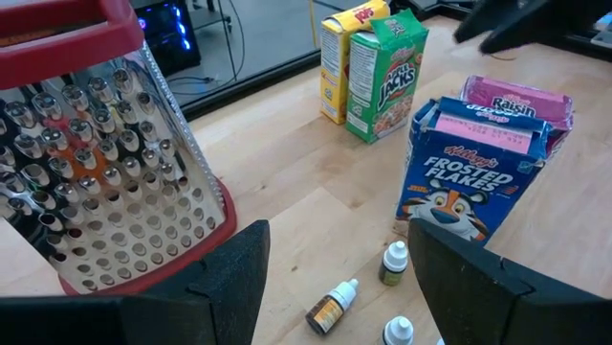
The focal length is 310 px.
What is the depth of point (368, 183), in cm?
33.0
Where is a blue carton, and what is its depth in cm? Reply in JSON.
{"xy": [476, 145], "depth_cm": 18.8}
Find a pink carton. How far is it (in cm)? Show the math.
Pixel: (536, 103)
Opposite edges: (483, 77), (567, 132)
Size in pixels = sqrt((567 - 483)**2 + (132 - 77)**2) = 100 px
Actual size ~ 6.9 cm
Depth = focal length * actual size / size in pixels = 310 * 6.9 / 100 = 21.4 cm
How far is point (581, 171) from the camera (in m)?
0.330
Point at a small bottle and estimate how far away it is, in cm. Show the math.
Pixel: (328, 310)
Opposite edges: (312, 327), (357, 281)
Size in pixels = sqrt((357 - 312)**2 + (327 - 281)**2) = 64 px
Actual size ~ 4.8 cm
Depth = focal length * actual size / size in pixels = 310 * 4.8 / 64 = 23.2 cm
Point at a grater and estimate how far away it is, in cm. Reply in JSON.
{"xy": [116, 200], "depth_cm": 20.6}
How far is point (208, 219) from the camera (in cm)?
27.2
